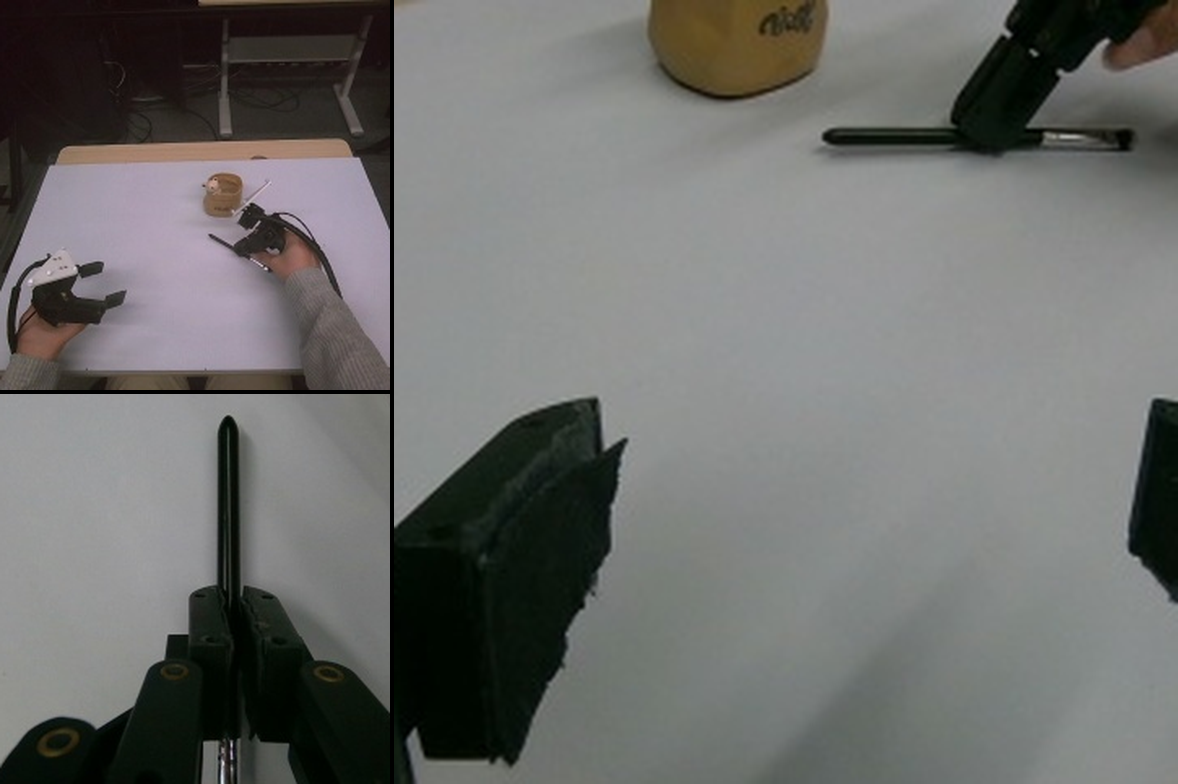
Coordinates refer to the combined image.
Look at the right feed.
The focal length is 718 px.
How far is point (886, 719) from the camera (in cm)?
16.0
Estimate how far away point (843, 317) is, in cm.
24.4
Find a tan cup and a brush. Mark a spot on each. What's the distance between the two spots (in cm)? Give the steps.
Tan cup: pixel (741, 44), depth ≈ 30.9 cm
Brush: pixel (893, 136), depth ≈ 30.7 cm
Gap across the image ≈ 7.7 cm
Depth gap = 30.9 - 30.7 = 0.2 cm
Distance = √(gap across the image² + depth gap²) = √(7.7² + 0.2²) = 7.7 cm
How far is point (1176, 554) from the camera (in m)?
0.088
